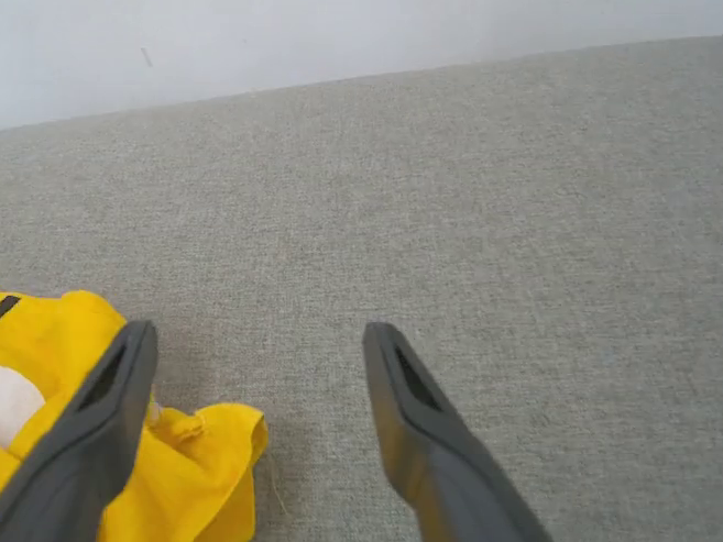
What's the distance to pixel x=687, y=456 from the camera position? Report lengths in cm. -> It's about 20.3cm away.
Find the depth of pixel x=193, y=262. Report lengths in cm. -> It's roughly 27.0cm from the lens.
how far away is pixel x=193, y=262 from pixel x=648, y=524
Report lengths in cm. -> roughly 21.2cm
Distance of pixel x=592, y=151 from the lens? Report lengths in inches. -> I'd estimate 12.8in.
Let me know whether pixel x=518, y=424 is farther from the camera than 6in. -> Yes
